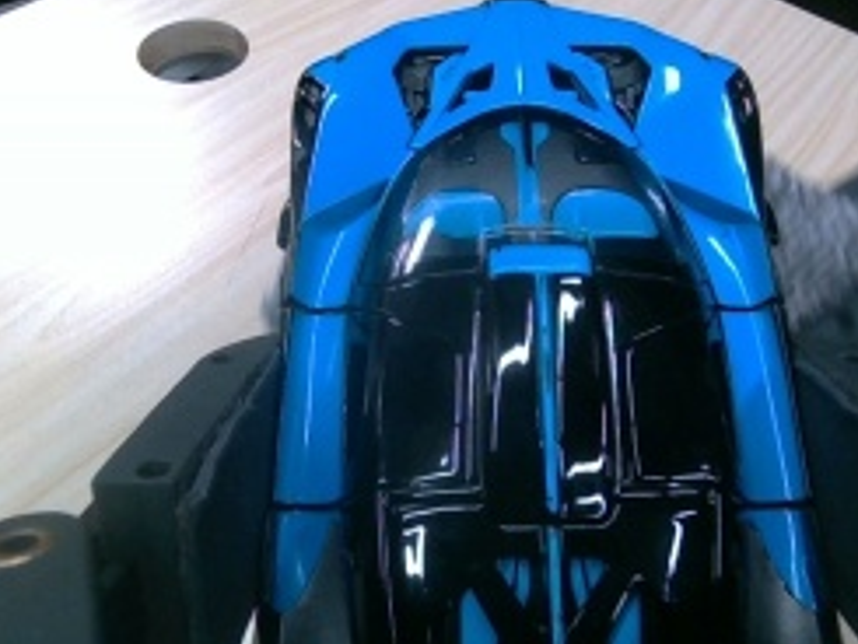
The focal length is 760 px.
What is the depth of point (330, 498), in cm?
8.2
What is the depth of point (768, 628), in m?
0.08
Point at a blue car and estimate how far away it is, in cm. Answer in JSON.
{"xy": [544, 593], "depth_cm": 7.5}
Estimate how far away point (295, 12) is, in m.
0.37
